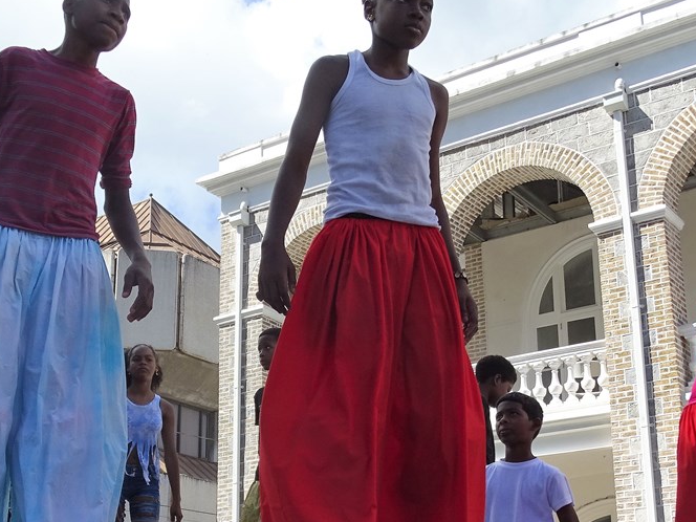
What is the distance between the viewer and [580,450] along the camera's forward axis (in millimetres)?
13679

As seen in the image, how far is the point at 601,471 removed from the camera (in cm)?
1547

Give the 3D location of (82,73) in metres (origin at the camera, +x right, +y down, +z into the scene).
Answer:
(-0.85, -0.60, 3.47)

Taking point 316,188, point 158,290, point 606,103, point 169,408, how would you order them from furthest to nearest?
point 158,290, point 316,188, point 606,103, point 169,408

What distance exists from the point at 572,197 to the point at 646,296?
14.5 ft

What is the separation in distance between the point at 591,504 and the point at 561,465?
3.90 ft

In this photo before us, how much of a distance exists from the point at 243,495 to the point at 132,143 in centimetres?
1285

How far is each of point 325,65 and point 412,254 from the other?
2.07 ft

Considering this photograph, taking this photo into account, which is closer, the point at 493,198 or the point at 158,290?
the point at 493,198

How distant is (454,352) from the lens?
2.86 meters

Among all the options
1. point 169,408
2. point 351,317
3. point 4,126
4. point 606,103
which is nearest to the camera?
point 351,317

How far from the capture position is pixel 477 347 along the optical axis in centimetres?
1673

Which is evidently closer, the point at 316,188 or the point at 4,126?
the point at 4,126

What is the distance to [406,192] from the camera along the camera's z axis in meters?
3.06

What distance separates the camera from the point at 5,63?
11.1ft

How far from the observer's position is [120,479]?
3.13 m

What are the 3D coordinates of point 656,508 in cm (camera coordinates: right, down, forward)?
(345, 277, 1203)

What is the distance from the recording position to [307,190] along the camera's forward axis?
16.7m

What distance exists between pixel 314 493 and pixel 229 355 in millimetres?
14147

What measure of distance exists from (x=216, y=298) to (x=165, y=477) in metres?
5.54

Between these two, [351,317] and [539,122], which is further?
[539,122]

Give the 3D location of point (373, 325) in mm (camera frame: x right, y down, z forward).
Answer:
(66, 165, 2776)

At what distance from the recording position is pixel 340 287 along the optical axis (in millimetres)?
2859
